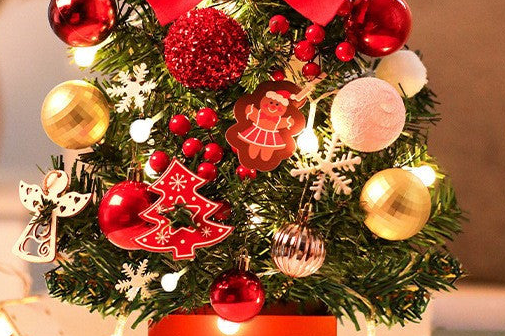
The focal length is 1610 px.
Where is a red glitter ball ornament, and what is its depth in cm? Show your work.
Pixel: (206, 49)
Edge pixels: (164, 45), (249, 53)
Apparent size = sqrt((249 - 164)**2 + (53 - 45)**2) = 85 px
Actual size ~ 4.7 cm
Distance = focal length * actual size / apparent size = 1610 * 4.7 / 85 = 89.0 cm
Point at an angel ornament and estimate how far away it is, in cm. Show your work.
Pixel: (47, 227)
Edge pixels: (28, 260), (63, 171)
Apparent size = sqrt((63 - 28)**2 + (260 - 171)**2) = 96 px
Actual size ~ 5.4 cm
Distance = focal length * actual size / apparent size = 1610 * 5.4 / 96 = 90.6 cm
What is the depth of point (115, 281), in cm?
91.4
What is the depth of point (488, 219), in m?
1.288
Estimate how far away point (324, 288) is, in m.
0.905
